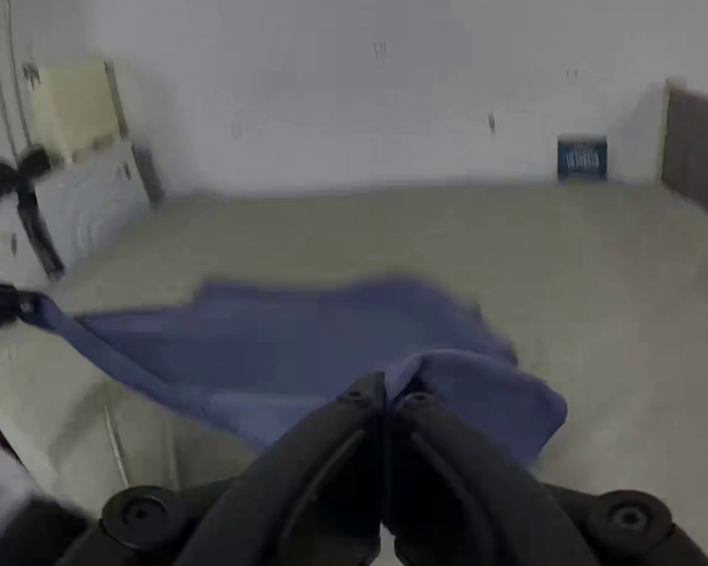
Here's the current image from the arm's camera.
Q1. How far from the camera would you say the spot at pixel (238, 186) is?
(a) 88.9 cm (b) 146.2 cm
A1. (b) 146.2 cm

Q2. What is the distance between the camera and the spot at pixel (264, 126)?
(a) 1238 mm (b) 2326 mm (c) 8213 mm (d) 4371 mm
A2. (a) 1238 mm

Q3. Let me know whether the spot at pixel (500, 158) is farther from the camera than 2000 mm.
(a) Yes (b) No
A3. (b) No

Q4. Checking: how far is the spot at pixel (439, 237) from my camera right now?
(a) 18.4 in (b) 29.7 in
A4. (b) 29.7 in

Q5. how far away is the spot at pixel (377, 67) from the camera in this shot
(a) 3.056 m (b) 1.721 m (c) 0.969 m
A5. (c) 0.969 m

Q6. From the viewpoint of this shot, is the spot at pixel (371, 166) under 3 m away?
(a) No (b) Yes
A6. (b) Yes

